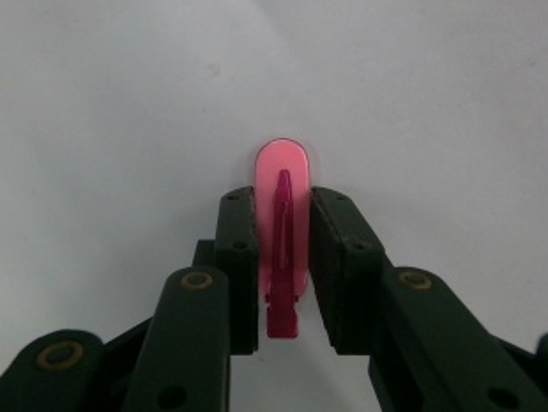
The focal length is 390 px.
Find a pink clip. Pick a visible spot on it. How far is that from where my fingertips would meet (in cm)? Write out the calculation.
Where the fingertips would meet: at (282, 221), depth ~ 11.2 cm
Pink clip: at (281, 172), depth ~ 8.9 cm
Ahead = object depth - fingertip depth = 8.9 - 11.2 = -2.3 cm
Right of the fingertips ~ -0.2 cm
Down from the fingertips ~ -1.3 cm
Total distance = sqrt(ahead**2 + right**2 + down**2) = sqrt((-2.3)**2 + (-0.2)**2 + (-1.3)**2) = 2.6 cm
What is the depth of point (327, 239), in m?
0.077
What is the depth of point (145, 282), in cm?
11.3
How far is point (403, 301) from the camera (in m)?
0.064
